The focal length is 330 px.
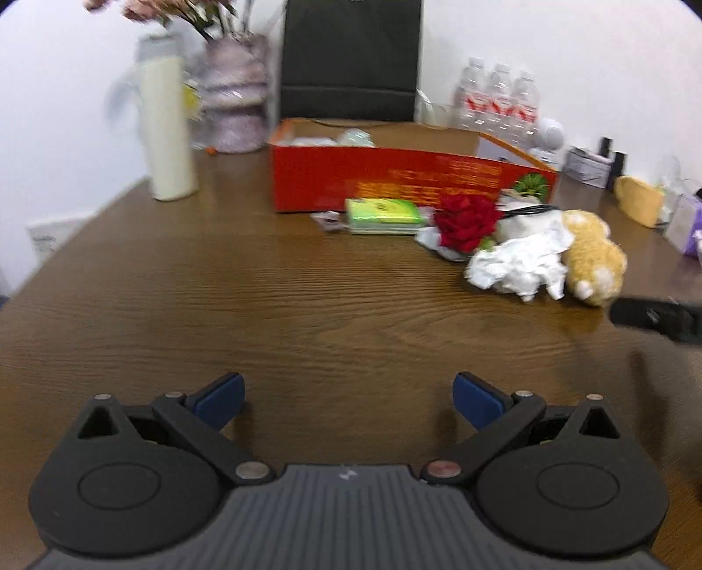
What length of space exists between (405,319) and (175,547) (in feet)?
0.612

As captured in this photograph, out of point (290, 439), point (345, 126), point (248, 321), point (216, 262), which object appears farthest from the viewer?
point (345, 126)

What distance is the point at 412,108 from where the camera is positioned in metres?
0.512

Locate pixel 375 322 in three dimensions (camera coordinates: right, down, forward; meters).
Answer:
(0.015, 0.018, 0.205)

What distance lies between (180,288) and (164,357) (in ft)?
0.232

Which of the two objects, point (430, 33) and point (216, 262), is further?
point (430, 33)

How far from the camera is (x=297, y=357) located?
7.06 inches

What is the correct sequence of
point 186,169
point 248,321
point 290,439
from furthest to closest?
point 186,169, point 248,321, point 290,439

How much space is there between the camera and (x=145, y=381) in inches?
6.09

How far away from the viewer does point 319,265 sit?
254 mm

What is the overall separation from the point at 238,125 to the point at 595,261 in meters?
0.594

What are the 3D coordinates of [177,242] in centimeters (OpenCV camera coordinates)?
(-16.7, -4.8, 28.1)

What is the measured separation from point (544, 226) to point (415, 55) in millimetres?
415

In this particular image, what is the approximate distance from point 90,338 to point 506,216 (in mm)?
340

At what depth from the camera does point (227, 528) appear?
4.1 centimetres

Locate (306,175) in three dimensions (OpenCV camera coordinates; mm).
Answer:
(-44, -113, 300)

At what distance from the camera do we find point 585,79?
0.516 metres

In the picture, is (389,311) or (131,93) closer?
(389,311)

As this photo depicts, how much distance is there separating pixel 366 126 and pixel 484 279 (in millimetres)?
361

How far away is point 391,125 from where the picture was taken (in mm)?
470

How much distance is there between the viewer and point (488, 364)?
0.588 feet

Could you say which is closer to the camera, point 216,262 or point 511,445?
point 511,445

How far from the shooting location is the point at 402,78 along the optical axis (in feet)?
1.575
